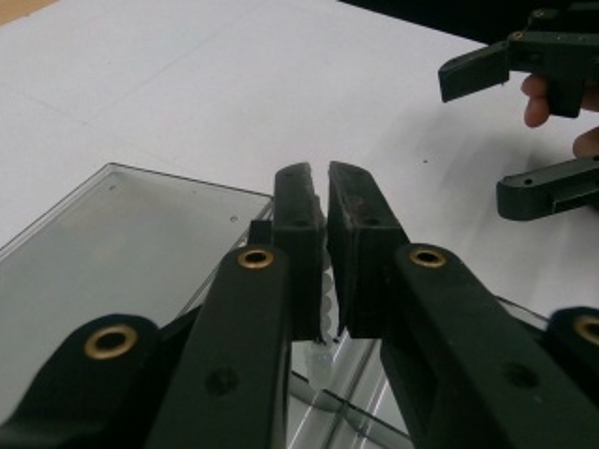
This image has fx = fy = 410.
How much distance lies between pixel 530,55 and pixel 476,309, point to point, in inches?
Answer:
My estimate is 8.6 inches.
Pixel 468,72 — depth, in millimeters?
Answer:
Depth: 236 millimeters.
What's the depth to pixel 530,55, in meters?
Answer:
I'd say 0.226 meters.
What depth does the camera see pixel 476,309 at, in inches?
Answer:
Close to 2.5 inches.
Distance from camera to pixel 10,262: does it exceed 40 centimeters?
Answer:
no
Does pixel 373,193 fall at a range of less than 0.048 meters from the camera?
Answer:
no
